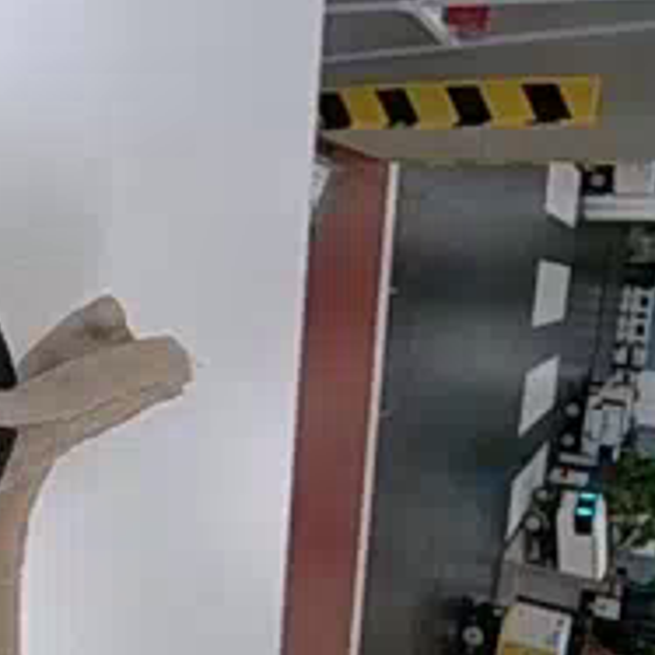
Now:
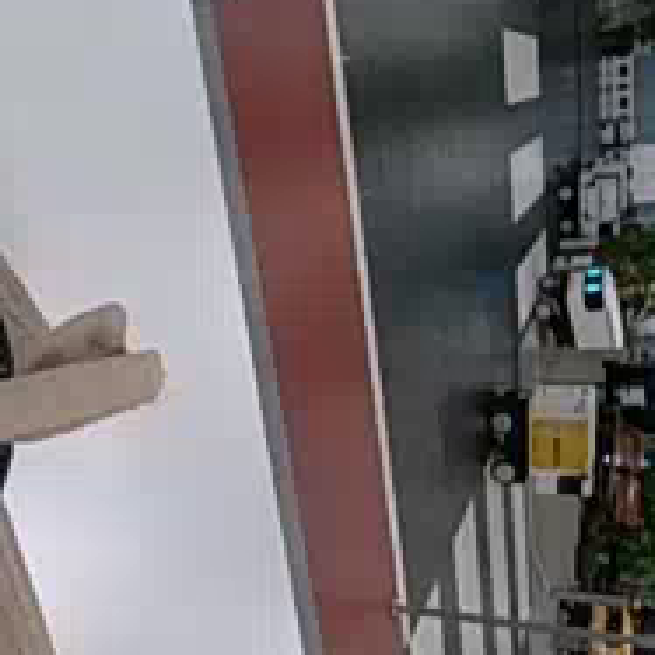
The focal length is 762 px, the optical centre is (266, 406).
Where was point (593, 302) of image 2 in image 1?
[582, 527]
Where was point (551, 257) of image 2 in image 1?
[549, 469]
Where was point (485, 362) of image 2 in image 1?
[467, 563]
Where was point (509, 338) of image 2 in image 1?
[495, 544]
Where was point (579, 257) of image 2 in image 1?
[576, 473]
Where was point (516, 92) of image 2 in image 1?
[542, 316]
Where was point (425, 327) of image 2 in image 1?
[416, 535]
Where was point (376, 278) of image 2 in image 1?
[379, 487]
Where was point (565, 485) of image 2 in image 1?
out of view
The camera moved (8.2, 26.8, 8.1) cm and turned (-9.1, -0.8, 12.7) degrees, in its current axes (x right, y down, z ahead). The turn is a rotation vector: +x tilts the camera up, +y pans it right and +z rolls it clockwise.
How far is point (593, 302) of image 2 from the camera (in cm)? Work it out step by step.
Same point in image 1: (582, 527)
Lens distortion: small
Without the rotation = (582, 527) rotated by (9.1, 0.8, -12.7) degrees = (598, 333)
Disparity in y = 333 - 302 = 31 px
Pixels from centre = 333 - 406 = -73 px
Depth = (focal length * move down - pixels from centre * move ahead) / disparity = (762 * 26.8 - (-73) * 8.1) / 31 = (20421.6 - (-591.3)) / 31 = 21012.9 / 31 = 677.8 cm
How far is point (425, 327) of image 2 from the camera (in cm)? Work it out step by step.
Same point in image 1: (416, 535)
Lens distortion: small
Without the rotation = (416, 535) rotated by (9.1, 0.8, -12.7) degrees = (437, 377)
Disparity in y = 377 - 327 = 50 px
Pixels from centre = 377 - 406 = -29 px
Depth = (focal length * move down - pixels from centre * move ahead) / disparity = (762 * 26.8 - (-29) * 8.1) / 50 = (20421.6 - (-234.9)) / 50 = 20656.5 / 50 = 413.1 cm
